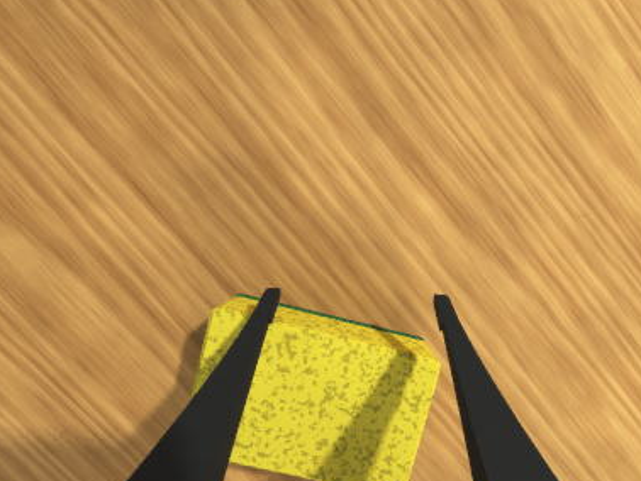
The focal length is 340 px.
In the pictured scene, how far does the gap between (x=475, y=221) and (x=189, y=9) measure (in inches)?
7.24

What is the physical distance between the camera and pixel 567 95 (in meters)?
0.176

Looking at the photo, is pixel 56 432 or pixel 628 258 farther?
pixel 56 432

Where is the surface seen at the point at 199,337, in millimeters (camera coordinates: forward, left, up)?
(195, 64, -54)

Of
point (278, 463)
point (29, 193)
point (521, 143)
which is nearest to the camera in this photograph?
point (278, 463)

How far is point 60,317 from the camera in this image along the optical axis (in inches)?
7.92

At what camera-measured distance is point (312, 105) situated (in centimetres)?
18.7

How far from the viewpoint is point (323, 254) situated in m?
0.189

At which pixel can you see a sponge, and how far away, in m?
(328, 397), 0.152 m

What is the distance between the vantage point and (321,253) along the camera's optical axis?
189 mm

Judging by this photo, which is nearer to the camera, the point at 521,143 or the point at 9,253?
the point at 521,143

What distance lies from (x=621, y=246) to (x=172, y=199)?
0.249 m

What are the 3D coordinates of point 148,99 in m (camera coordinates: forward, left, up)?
(0.194, 0.085, 0.071)

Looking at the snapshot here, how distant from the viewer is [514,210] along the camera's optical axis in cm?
17.9

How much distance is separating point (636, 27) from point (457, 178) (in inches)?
4.93

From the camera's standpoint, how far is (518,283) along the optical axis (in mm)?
180

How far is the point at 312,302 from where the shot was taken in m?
0.190

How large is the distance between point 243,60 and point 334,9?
0.054 m
